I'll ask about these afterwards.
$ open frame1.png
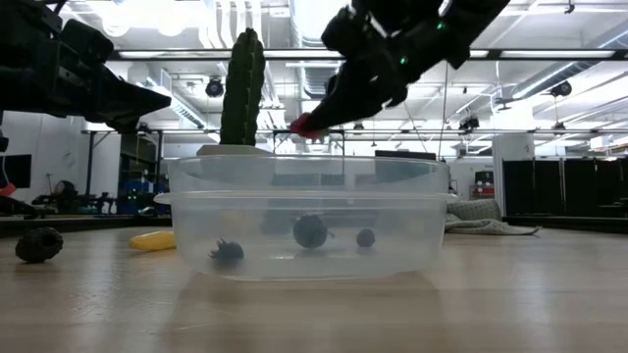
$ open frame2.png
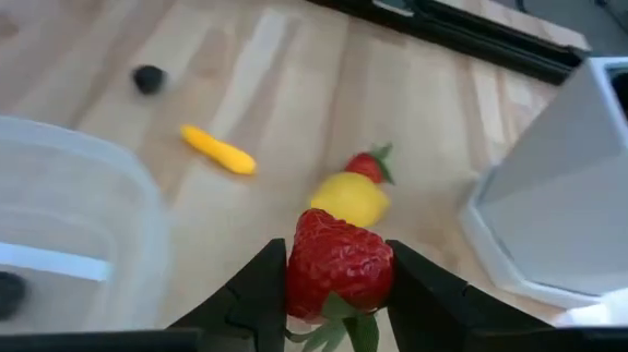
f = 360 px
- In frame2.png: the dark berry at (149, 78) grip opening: 2.5cm
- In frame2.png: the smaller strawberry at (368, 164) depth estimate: 26.9cm
